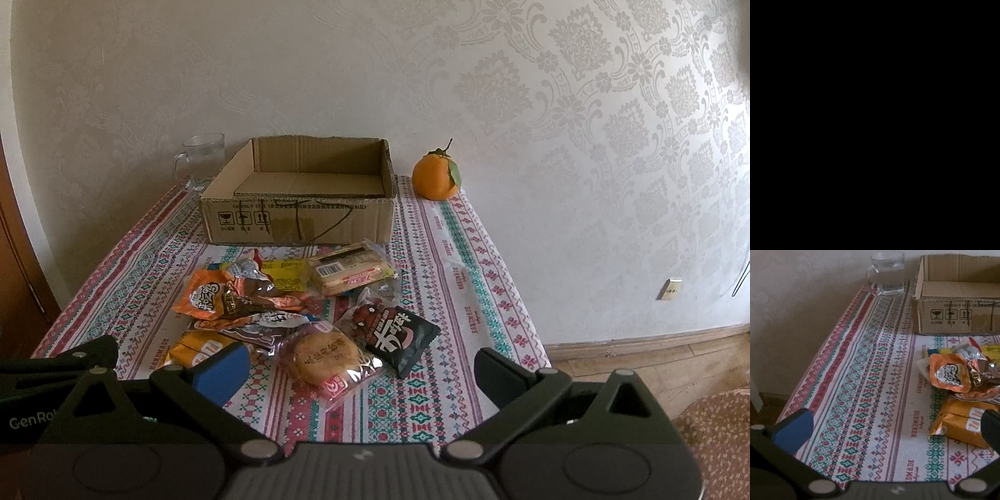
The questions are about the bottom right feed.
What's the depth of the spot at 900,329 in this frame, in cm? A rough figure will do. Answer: 47 centimeters
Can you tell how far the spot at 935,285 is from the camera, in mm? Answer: 589 millimeters
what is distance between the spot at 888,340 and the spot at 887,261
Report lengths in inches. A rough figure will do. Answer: 8 inches
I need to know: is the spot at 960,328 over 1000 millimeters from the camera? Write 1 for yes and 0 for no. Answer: 0
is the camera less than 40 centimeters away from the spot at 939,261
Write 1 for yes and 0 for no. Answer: 0
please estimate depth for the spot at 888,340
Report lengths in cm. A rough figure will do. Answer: 45 centimeters
